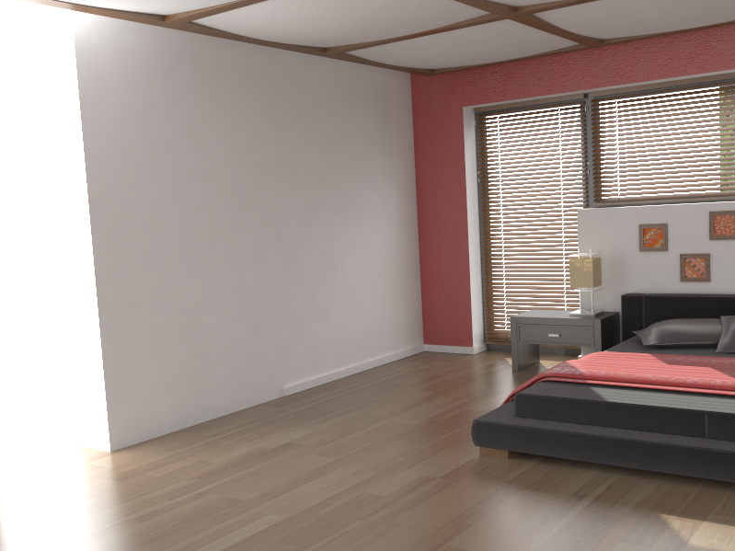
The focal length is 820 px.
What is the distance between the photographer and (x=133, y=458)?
14.6 feet

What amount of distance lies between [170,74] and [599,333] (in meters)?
3.39

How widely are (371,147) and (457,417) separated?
261 cm

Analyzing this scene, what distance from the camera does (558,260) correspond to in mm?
6779

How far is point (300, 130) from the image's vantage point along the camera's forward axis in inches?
234

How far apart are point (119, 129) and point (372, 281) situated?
265 centimetres

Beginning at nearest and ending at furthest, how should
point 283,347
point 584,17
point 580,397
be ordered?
point 580,397 < point 584,17 < point 283,347

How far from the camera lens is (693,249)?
5.83m

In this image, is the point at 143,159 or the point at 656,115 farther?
the point at 656,115

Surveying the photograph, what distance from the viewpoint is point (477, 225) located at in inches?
280

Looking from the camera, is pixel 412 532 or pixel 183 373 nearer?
pixel 412 532

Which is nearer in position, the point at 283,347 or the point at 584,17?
the point at 584,17

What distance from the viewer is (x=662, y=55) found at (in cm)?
593

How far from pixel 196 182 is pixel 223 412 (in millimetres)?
1504

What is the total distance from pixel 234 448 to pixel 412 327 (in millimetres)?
2930

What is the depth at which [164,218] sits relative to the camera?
492 cm

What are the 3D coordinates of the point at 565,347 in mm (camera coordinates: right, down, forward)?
(1625, 591, 6735)

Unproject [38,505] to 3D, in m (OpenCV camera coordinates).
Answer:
(-1.54, 1.08, 3.77)

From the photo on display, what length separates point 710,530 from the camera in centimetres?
312

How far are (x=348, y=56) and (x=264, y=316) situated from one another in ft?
6.29

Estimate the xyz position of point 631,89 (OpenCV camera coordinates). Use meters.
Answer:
(1.99, -1.40, 6.23)

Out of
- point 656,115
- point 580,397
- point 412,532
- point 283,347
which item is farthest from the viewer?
point 656,115

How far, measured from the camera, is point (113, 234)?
4.62 meters
